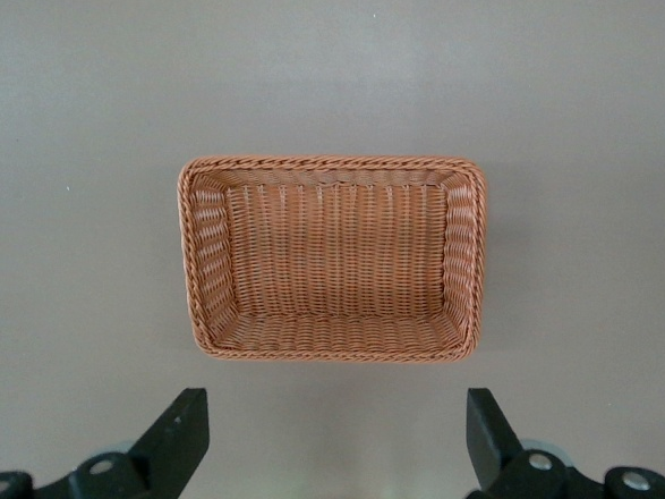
Operator: How far left/right must the TCP travel to sit in line with the brown basket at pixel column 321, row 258? (Unit: cm)
Robot: Left: 4.7 cm.
Operator: How deep is the brown basket relative to the fingertips, in the gripper's pointing direction? (Unit: cm)
Robot: 39.2 cm.
